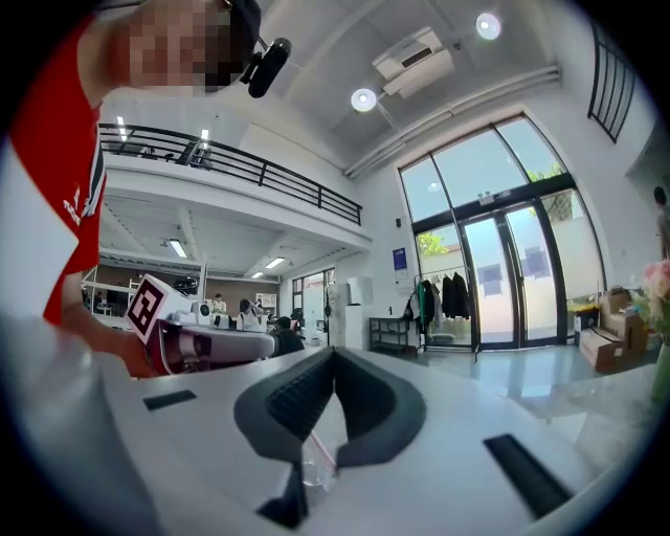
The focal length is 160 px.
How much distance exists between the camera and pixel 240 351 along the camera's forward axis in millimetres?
134

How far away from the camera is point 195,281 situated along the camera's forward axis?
67.44 inches

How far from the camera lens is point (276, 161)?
290.7cm

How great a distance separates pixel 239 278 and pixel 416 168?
672.5cm

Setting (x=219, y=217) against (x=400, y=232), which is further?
(x=400, y=232)

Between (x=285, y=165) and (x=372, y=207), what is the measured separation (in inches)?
88.87

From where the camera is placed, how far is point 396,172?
11.120 feet

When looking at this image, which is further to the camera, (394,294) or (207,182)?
(394,294)

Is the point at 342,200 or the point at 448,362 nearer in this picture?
the point at 448,362

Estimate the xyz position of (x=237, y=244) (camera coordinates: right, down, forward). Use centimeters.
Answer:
(-242.8, -57.6, 346.1)

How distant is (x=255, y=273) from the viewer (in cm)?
550.9

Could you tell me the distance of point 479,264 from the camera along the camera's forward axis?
2212 mm

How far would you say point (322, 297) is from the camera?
188.69 inches

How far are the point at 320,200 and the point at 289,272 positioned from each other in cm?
353.9

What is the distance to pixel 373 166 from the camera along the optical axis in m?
3.815

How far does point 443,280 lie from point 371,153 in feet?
11.060

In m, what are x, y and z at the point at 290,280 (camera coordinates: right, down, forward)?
(-1.758, 0.460, 5.862)
